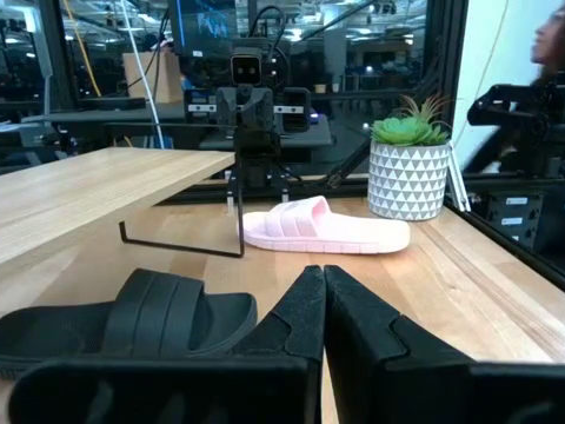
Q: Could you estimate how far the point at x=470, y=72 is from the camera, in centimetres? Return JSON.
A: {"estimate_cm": 80.0}
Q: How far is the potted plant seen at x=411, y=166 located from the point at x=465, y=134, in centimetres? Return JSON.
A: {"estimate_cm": 33.6}
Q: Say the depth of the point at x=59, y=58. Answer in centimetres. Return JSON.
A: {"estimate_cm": 109.8}
